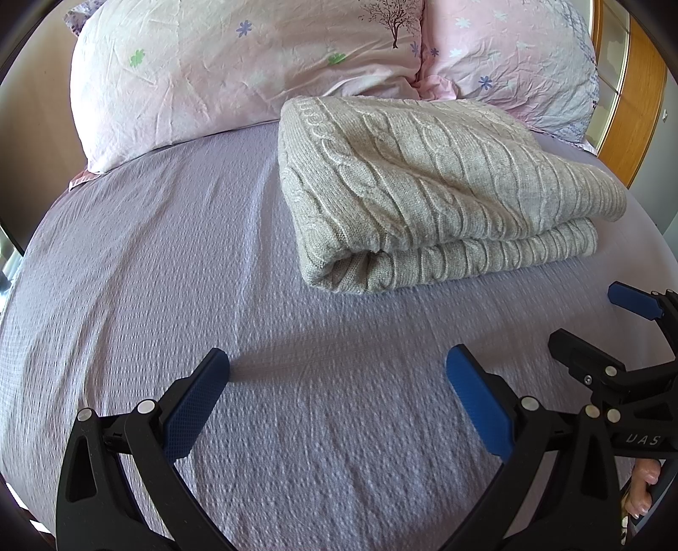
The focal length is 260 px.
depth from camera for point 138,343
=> It's 11.8 centimeters away.
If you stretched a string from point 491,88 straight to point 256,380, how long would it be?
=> 48.0 centimeters
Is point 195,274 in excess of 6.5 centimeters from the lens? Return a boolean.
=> true
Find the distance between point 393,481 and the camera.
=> It's roughly 9.1 centimeters from the lens.
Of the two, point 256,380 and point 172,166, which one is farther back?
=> The farther one is point 172,166.
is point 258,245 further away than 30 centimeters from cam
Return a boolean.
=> false
